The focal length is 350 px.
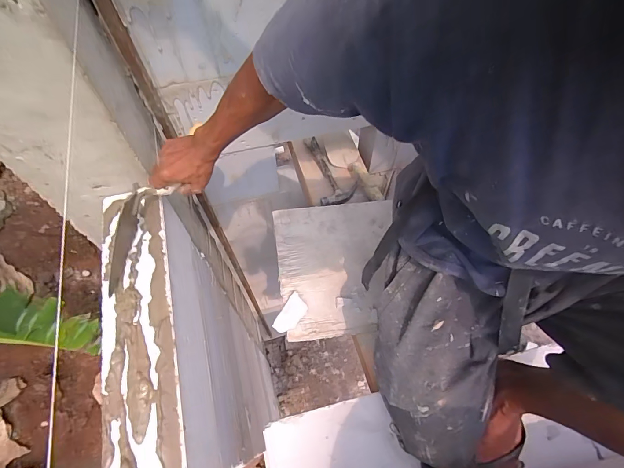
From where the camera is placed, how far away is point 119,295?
521 mm

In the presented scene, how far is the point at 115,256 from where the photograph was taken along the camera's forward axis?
534mm

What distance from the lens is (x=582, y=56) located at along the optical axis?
0.564 feet

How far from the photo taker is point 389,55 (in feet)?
0.712

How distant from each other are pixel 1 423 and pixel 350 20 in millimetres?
2048

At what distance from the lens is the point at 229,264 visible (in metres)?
1.267

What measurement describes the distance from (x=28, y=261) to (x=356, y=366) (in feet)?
6.184

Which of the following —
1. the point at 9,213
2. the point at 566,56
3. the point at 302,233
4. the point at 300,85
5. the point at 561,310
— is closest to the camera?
the point at 566,56

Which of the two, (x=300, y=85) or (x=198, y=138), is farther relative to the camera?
(x=198, y=138)

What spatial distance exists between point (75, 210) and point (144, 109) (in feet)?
0.718

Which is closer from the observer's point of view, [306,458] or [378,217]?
[306,458]

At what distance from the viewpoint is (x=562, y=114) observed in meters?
0.191

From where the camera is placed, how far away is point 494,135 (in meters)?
0.222

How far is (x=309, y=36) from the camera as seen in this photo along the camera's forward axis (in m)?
0.273

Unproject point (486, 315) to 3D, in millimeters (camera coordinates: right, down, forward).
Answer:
(235, 110, 472)

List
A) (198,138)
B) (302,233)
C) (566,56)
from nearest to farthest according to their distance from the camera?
1. (566,56)
2. (198,138)
3. (302,233)

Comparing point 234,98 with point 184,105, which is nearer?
point 234,98

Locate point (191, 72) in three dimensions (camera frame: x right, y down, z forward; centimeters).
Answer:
(-21.4, -28.7, 62.1)

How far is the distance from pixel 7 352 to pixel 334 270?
5.487 ft

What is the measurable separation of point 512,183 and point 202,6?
1.737ft

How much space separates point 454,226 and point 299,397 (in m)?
2.010

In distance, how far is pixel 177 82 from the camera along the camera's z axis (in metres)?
0.629

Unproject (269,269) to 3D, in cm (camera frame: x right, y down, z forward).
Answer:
(-17.1, 14.2, 139.8)
